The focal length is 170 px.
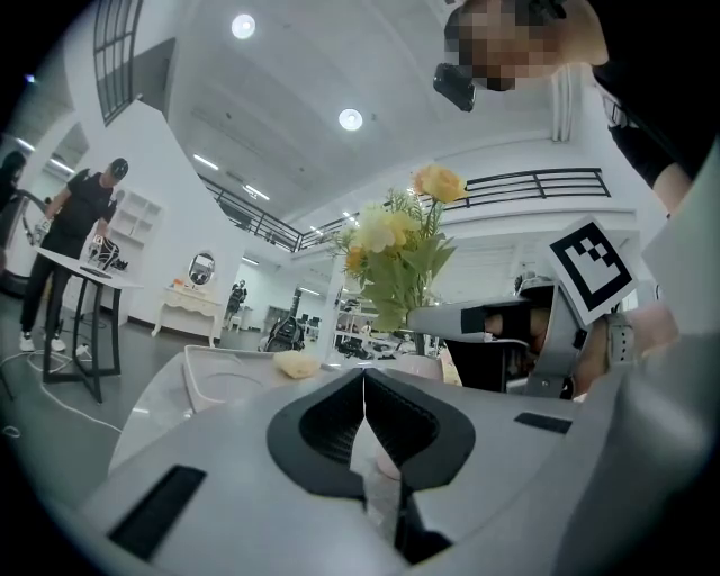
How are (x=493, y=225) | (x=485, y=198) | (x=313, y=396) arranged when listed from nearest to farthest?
(x=313, y=396) < (x=493, y=225) < (x=485, y=198)

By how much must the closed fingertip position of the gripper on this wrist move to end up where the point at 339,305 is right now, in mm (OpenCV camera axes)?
(-410, 273, 3054)

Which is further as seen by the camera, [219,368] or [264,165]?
[264,165]

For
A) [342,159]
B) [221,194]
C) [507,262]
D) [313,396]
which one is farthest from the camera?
[342,159]

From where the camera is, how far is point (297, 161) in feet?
12.930

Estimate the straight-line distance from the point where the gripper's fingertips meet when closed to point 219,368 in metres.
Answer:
0.259

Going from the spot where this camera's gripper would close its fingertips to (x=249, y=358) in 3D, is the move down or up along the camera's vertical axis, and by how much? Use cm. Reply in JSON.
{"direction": "down", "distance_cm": 9.2}

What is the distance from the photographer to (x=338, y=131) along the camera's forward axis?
306.9cm

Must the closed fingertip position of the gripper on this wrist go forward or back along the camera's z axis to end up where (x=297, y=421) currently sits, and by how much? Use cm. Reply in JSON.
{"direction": "back", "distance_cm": 5.8}

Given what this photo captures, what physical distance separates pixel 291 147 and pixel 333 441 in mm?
5429

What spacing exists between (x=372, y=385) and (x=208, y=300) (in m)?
3.060

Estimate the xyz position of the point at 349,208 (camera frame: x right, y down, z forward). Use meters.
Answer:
(-0.343, -2.435, 4.899)

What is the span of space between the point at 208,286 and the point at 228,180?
4.320 metres

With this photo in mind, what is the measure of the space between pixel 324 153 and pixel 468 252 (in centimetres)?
415.3

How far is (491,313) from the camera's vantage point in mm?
99

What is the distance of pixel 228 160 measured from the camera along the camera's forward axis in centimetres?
359.7

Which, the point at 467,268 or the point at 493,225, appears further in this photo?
the point at 467,268

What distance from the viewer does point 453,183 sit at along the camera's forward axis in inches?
5.27

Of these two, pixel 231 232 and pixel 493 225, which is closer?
pixel 493 225

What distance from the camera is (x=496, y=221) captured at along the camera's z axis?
6.054ft

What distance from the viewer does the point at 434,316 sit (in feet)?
0.431

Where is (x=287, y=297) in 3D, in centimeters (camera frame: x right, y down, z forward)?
(-222.0, 28.6, 491.6)

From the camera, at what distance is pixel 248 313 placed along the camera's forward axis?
407.6cm

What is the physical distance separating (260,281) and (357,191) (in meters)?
3.658

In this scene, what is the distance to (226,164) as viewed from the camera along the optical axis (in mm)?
3709

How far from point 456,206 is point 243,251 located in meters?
3.797

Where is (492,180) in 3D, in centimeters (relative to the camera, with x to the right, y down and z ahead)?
(224.0, -183.7, 217.1)
